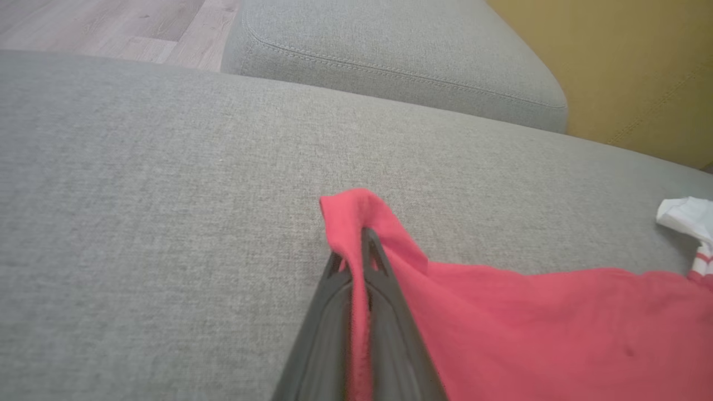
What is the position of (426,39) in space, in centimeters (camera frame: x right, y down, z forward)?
(9.9, -24.3, 37.6)

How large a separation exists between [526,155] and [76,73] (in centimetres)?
32.8

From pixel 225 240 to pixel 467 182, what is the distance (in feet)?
0.471

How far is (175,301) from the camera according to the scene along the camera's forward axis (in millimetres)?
96

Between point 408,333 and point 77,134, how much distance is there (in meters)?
0.184

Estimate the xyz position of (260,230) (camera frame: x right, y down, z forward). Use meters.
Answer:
(-0.042, 0.008, 0.121)

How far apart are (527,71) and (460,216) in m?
0.420

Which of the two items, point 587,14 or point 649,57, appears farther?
point 587,14

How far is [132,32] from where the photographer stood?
2.699 ft

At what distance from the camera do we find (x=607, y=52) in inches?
17.20

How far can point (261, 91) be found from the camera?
0.661 feet

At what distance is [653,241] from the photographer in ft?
0.597

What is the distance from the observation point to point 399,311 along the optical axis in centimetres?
6.8

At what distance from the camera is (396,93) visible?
0.359 metres

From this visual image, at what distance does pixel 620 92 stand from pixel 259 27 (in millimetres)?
561

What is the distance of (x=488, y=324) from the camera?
0.105 meters

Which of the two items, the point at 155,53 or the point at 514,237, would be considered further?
the point at 155,53

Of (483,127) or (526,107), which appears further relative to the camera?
(526,107)

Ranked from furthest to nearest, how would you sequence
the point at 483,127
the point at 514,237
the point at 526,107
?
the point at 526,107, the point at 483,127, the point at 514,237

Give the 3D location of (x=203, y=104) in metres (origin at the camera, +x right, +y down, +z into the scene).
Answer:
(-0.097, -0.069, 0.170)

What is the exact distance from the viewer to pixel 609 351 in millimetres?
114

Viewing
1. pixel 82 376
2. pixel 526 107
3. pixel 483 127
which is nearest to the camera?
pixel 82 376
